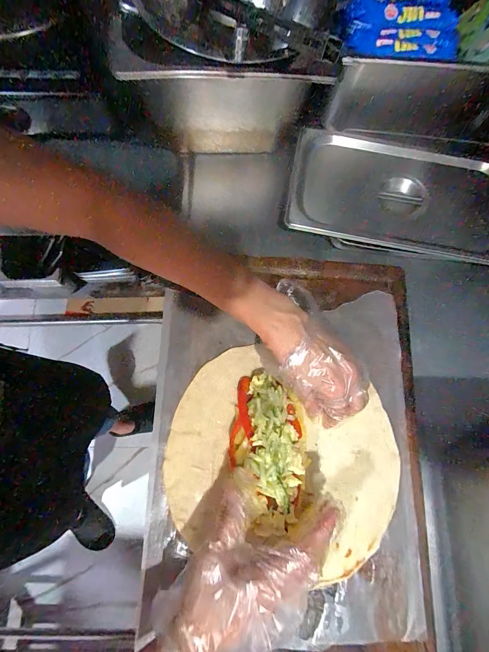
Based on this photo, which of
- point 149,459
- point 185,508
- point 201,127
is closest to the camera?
point 185,508

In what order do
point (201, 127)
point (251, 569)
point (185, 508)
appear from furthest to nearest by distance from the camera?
1. point (201, 127)
2. point (185, 508)
3. point (251, 569)

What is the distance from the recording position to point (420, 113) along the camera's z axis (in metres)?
0.454

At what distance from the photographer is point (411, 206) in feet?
1.471

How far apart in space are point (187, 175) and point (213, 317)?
0.920 feet

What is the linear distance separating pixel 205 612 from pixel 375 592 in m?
0.199

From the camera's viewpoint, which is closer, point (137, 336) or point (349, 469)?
point (349, 469)

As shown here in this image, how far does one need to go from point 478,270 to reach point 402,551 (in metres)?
0.374

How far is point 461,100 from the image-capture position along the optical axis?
16.80 inches

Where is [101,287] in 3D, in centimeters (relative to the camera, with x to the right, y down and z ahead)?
(-49.0, -12.9, 105.0)

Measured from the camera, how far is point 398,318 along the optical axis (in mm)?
400

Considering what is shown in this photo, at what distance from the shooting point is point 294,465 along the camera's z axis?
31.3 cm

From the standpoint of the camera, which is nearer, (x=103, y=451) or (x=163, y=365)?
(x=163, y=365)

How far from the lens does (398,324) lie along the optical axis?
1.304ft

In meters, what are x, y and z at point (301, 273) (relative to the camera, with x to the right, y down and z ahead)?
(0.074, -0.068, 0.403)

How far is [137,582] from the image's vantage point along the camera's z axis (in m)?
1.010

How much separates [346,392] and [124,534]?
1121 mm

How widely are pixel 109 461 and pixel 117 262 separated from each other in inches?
28.32

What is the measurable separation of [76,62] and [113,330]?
2.949 ft

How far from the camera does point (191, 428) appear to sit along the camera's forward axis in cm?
34.8

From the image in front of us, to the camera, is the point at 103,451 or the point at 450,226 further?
the point at 103,451

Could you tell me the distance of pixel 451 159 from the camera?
45.4 centimetres

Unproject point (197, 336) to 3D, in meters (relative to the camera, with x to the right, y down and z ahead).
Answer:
(-0.059, 0.013, 0.378)
